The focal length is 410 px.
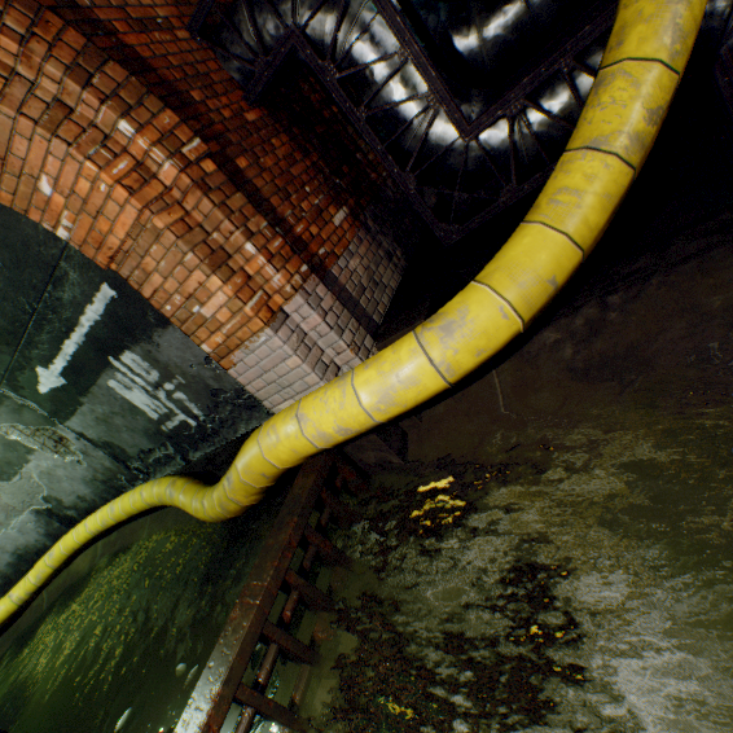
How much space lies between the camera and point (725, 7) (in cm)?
265

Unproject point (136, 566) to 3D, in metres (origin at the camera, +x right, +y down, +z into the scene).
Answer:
(-3.42, 2.98, 5.96)

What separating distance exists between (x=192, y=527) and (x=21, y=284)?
3.45 m

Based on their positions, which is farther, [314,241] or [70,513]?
[70,513]

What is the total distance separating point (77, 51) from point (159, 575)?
5362 mm

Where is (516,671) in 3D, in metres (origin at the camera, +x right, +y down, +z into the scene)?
(0.68, 1.38, 1.87)

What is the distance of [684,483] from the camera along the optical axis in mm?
1858

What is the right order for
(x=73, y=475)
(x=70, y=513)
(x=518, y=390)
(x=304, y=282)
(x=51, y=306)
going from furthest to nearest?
(x=70, y=513) → (x=73, y=475) → (x=51, y=306) → (x=304, y=282) → (x=518, y=390)

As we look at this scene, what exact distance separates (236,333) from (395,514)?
5.67ft

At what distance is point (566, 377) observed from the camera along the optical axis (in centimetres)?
260

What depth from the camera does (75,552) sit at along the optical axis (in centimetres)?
766

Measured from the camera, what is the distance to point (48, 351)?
16.1ft

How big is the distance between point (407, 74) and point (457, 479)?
10.1ft

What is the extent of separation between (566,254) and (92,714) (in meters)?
5.97

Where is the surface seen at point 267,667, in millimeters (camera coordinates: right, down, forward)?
(-550, 1668, 2232)

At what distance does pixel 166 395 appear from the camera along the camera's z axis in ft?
16.2

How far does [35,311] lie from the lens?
4.39m

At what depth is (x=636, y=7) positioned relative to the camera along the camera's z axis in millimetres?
2249

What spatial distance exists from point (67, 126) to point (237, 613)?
2.89m

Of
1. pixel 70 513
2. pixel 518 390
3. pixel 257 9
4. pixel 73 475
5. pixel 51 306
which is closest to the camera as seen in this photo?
pixel 518 390

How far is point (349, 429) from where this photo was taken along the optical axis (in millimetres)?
2671

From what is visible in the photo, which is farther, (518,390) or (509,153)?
(509,153)

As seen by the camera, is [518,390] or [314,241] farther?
[314,241]
